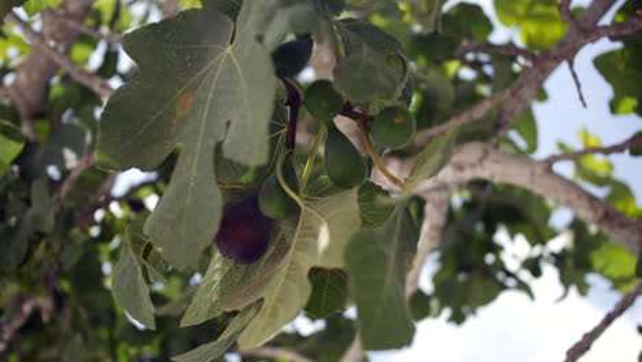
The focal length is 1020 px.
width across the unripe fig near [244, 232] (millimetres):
36
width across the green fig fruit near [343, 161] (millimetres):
26
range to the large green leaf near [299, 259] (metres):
0.669
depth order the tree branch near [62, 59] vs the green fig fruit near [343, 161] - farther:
tree branch
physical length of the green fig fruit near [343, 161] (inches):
1.7
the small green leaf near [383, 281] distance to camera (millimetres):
601
